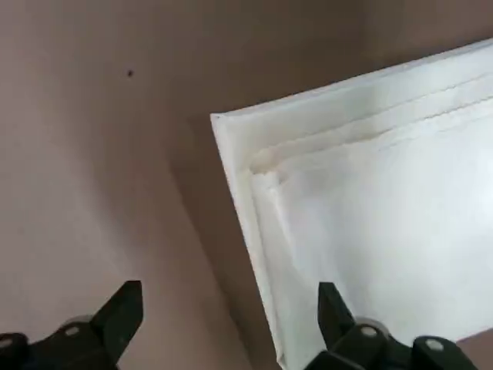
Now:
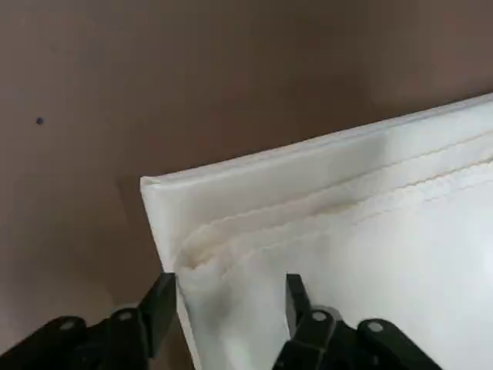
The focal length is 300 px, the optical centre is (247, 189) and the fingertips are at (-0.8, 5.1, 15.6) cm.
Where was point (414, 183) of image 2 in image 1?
[431, 116]
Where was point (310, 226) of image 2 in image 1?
[346, 150]
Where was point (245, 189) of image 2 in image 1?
[293, 121]
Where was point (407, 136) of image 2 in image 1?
[422, 76]
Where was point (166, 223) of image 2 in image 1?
[232, 149]
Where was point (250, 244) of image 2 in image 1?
[298, 165]
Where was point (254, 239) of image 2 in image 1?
[301, 161]
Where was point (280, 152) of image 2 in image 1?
[320, 91]
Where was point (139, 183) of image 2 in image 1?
[209, 119]
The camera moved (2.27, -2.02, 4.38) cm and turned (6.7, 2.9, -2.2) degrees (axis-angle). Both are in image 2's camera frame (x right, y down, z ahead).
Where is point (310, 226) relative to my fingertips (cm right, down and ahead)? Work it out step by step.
Same point in image 1: (346, 150)
Lens distortion: small
With the camera's turn undone = (346, 150) rotated by (-6.7, -2.9, 2.2) degrees = (329, 189)
Shift in y = 189 - 226 = -37 px
Pixels from centre = 189 - 189 = 0 px
Depth = (focal length * move down - pixels from centre * move ahead) / shift = (300 * (-2.02) - 0 * 4.38) / (-37) = (-606 - 0) / (-37) = -606 / (-37) = 16.4 cm
Right of the camera = (x - centre x) * depth / focal length = (310 - 247) * 16.4 / 300 = 3.4 cm
Down from the camera = (y - centre y) * depth / focal length = (226 - 189) * 16.4 / 300 = 2.0 cm
From the fingertips = (right, down, depth) - fingertips = (3.4, 2.0, 16.4) - (-0.8, 5.1, 15.6) = (4.2, -3.1, 0.8) cm
Would closing now pinch that exact spot? no
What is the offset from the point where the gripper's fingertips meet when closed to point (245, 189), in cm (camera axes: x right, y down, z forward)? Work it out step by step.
Same point in image 1: (293, 121)
Lens distortion: small
With the camera's turn undone = (293, 121) rotated by (-6.7, -2.9, 2.2) degrees = (279, 159)
Shift in x = 279 - 245 = 34 px
Pixels from centre = 279 - 247 = 32 px
Depth = (focal length * move right - pixels from centre * move ahead) / shift = (300 * 2.27 - 32 * 4.38) / 34 = (681 - 140.16) / 34 = 540.84 / 34 = 15.9 cm
Right of the camera = (x - centre x) * depth / focal length = (245 - 247) * 15.9 / 300 = -0.1 cm
Down from the camera = (y - centre y) * depth / focal length = (189 - 189) * 15.9 / 300 = 0.0 cm
From the fingertips = (right, down, depth) - fingertips = (-0.1, 0.0, 15.9) - (-0.8, 5.1, 15.6) = (0.7, -5.1, 0.3) cm
Would closing now pinch that exact spot? no
